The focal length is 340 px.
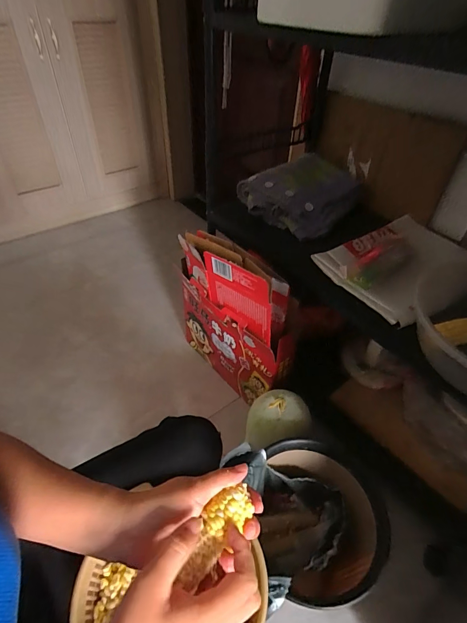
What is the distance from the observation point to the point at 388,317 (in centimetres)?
65.3

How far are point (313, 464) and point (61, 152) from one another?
1.658 metres

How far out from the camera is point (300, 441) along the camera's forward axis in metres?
0.676

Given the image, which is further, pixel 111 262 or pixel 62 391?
pixel 111 262

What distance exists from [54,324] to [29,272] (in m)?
0.389

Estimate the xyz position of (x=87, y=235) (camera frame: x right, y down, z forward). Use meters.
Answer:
(-0.731, -0.381, 1.723)

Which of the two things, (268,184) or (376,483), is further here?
(268,184)

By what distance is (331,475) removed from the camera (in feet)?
2.228

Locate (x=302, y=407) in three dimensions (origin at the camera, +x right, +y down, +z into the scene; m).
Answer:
(0.165, 0.231, 0.822)

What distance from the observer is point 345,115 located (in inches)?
41.01

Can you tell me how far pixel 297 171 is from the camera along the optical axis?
3.153 ft

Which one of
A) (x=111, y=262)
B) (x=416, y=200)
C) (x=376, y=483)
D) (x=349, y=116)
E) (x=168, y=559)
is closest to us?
(x=168, y=559)

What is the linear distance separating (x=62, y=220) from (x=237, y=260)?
1316 millimetres

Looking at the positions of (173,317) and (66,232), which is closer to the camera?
(173,317)

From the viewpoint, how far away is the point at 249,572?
10.17 inches

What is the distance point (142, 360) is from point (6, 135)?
1071 millimetres

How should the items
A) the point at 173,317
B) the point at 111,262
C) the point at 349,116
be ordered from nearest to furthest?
the point at 349,116 → the point at 173,317 → the point at 111,262

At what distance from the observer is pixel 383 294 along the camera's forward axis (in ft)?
2.256

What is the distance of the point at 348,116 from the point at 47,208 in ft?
4.538

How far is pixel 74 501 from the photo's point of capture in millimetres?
295

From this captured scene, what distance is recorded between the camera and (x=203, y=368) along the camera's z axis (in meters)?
1.145

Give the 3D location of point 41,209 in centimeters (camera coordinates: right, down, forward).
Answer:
(-91.1, -48.4, 162.9)

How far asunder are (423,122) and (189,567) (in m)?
1.001
